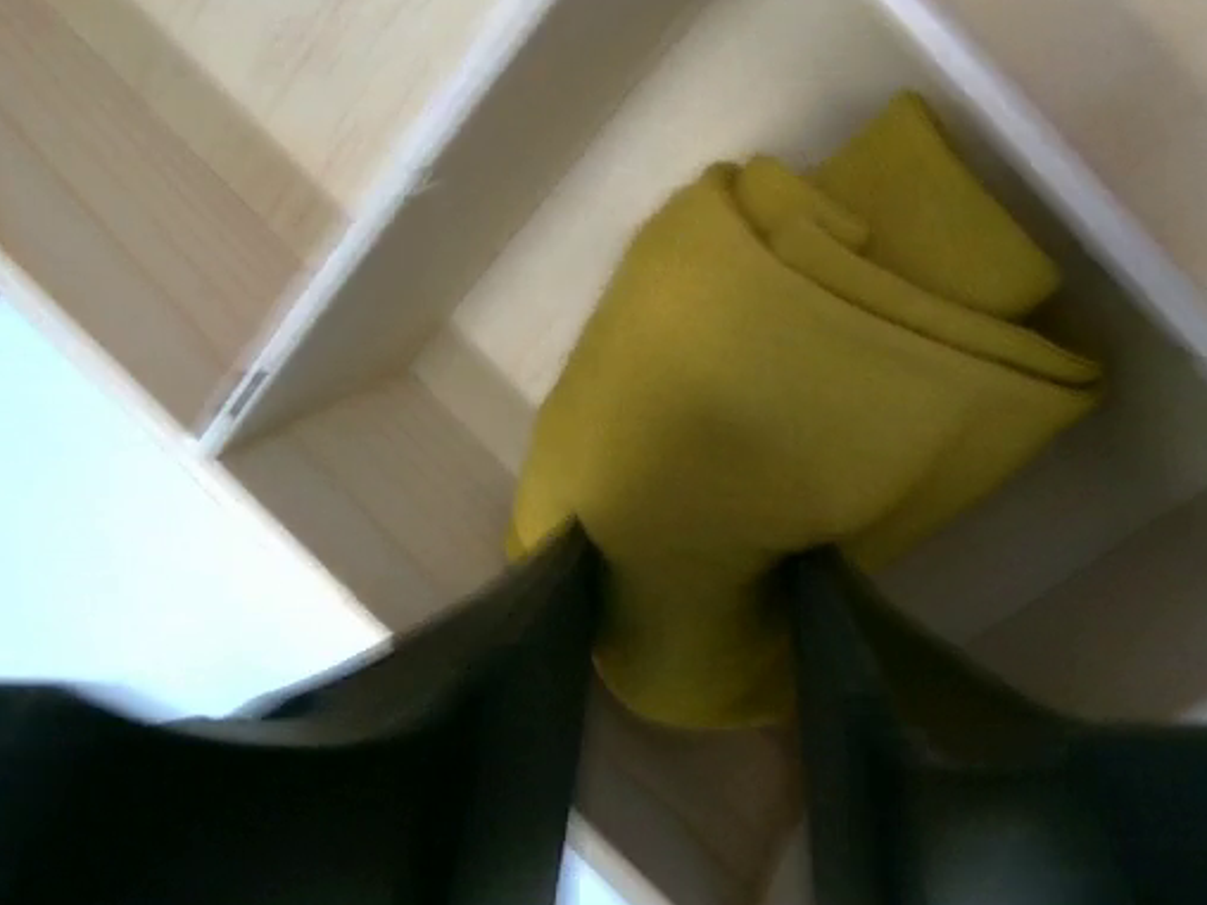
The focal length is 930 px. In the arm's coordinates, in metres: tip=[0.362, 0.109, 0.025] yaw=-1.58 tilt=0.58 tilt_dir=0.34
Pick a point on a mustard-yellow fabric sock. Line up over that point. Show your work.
Mustard-yellow fabric sock: at (801, 369)
Going straight down, the gripper lands at: (696, 539)
Gap right in the picture ≈ 0.020 m
Gap up in the picture ≈ 0.036 m
Picture right, in the arm's axes = (cos(yaw), sin(yaw)) = (cos(-1.58), sin(-1.58)) = (-0.009, -1.000)
Picture up, in the arm's axes = (-sin(yaw), cos(yaw)) = (1.000, -0.009)
Move = gap right * picture right + gap up * picture up = 0.020 * (-0.009, -1.000) + 0.036 * (1.000, -0.009) = (0.036, -0.020) m
Goal = tip + move = (0.362, 0.109) + (0.036, -0.020) = (0.398, 0.089) m
Distance to move = sqrt(0.036^2 + (-0.020)^2) = 0.041 m
Lined up already (within 0.02 m)? 0.041 >= 0.02, so no
